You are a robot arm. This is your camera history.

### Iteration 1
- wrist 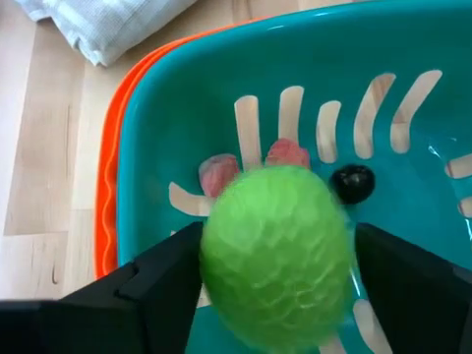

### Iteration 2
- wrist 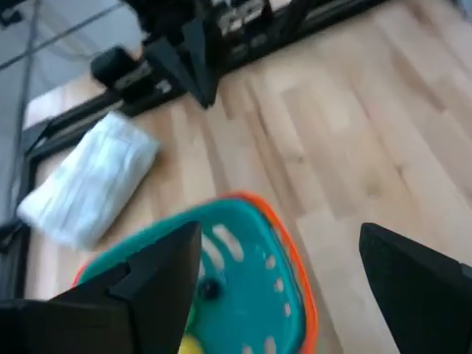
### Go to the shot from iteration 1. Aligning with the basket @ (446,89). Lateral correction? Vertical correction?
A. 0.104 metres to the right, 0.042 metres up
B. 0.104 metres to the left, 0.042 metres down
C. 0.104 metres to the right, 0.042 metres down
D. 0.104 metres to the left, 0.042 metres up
A

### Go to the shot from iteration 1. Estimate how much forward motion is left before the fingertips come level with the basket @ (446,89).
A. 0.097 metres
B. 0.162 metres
A


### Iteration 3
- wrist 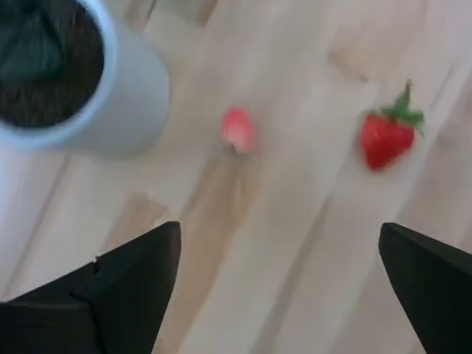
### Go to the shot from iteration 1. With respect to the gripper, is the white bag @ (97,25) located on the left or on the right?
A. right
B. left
B

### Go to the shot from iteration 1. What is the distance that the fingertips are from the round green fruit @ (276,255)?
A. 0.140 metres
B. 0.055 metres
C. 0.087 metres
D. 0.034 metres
D

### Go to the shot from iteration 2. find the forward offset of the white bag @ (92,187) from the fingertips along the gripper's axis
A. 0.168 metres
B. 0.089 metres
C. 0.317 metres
C

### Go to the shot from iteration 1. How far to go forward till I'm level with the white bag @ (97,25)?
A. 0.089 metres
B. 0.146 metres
B

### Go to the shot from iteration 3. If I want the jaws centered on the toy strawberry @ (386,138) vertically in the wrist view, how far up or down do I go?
0.014 metres up

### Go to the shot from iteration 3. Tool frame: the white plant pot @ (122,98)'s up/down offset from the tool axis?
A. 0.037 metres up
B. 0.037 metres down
A

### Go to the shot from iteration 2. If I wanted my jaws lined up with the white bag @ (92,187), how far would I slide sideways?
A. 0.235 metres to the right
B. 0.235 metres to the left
B

